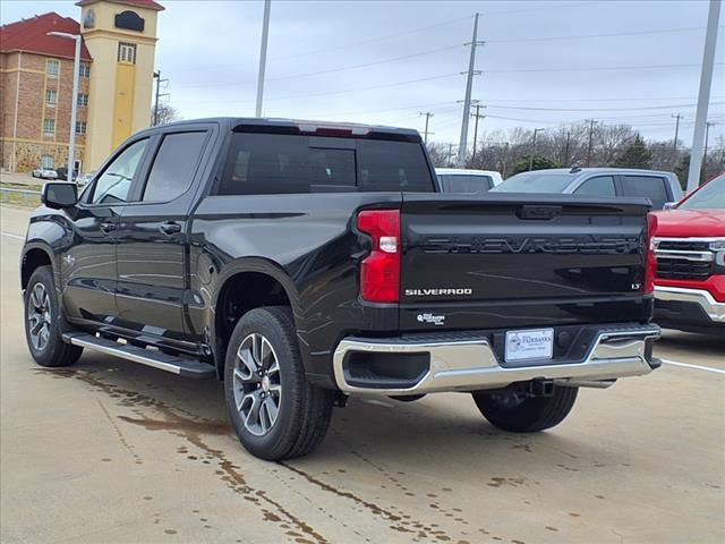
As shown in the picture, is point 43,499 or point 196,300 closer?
point 43,499

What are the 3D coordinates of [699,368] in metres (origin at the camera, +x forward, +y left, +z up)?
(8.73, -3.12, -0.90)

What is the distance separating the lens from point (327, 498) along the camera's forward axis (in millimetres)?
4711

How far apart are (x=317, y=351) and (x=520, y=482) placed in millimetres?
1321

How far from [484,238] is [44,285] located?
458cm

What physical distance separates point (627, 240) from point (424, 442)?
1.74 m

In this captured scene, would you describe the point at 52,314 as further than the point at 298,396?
Yes

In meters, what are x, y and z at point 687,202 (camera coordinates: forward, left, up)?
(10.48, -3.61, 0.77)

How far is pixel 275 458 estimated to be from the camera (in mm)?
5215

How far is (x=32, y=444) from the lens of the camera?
566 centimetres

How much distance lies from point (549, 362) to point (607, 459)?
3.20ft

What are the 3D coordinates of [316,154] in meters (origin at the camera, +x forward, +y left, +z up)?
(6.56, 0.32, 0.82)

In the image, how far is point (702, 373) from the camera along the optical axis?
8.50m

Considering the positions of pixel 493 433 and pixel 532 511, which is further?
pixel 493 433

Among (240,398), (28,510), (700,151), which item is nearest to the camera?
(28,510)

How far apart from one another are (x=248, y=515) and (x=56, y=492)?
1.08 metres

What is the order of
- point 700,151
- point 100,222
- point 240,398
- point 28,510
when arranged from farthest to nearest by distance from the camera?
point 700,151, point 100,222, point 240,398, point 28,510

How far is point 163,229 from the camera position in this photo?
248 inches

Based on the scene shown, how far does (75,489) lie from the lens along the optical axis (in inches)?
191

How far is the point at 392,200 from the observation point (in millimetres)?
4594

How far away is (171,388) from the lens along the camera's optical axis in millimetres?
7316

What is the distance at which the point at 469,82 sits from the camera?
43.0 meters

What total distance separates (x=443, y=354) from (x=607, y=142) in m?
67.9
